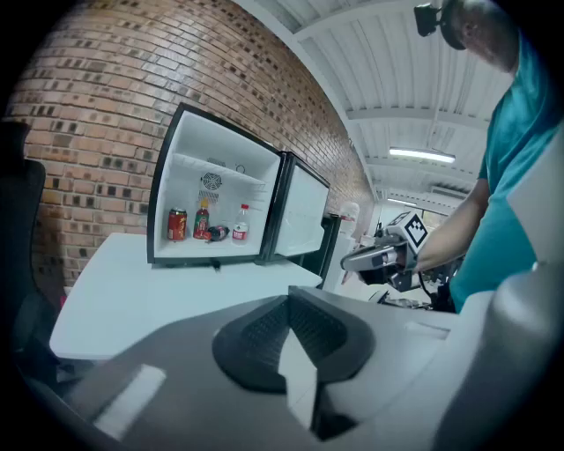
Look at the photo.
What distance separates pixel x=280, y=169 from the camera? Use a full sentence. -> In camera coordinates, pixel x=280, y=169 has a depth of 51.1 cm.
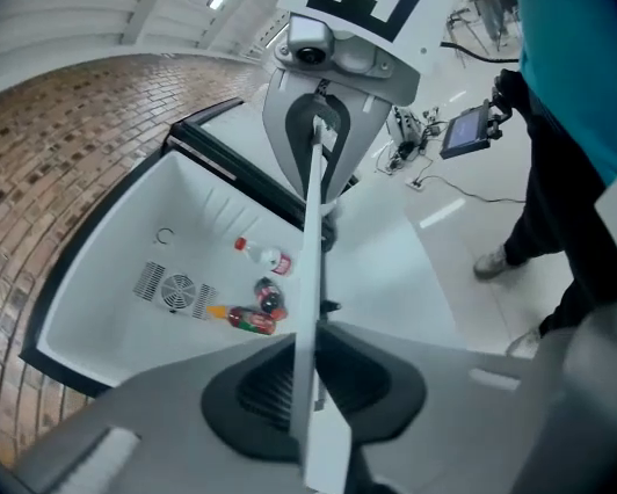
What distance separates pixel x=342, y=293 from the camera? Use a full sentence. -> In camera coordinates, pixel x=342, y=293 has a depth of 40.9 cm.
